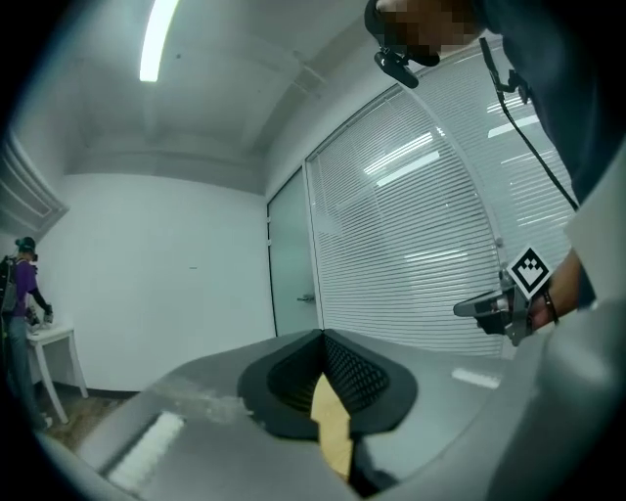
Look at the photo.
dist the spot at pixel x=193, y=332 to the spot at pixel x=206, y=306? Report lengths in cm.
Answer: 32.1 centimeters
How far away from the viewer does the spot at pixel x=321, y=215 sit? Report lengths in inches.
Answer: 46.4 inches
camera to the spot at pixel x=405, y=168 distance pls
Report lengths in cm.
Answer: 69.2 centimeters
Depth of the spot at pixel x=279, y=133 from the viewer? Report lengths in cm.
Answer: 189.8 centimeters
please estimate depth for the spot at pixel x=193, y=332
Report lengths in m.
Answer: 1.179 meters
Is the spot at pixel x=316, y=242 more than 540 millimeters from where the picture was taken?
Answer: yes
